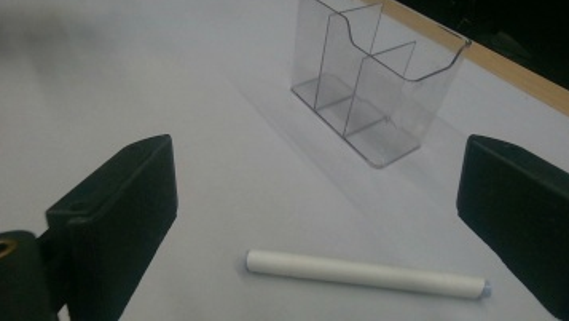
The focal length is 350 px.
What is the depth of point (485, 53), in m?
0.488
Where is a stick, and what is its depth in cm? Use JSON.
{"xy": [365, 273], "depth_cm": 20.3}
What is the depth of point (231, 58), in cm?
39.1
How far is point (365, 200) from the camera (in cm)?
25.8
